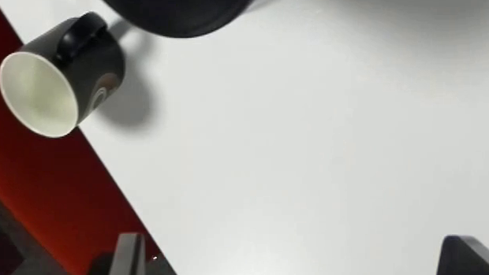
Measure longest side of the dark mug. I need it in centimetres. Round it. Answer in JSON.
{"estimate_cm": 13}
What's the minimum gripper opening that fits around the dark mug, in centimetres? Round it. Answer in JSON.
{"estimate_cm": 8}
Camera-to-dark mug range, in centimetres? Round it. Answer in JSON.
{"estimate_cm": 55}
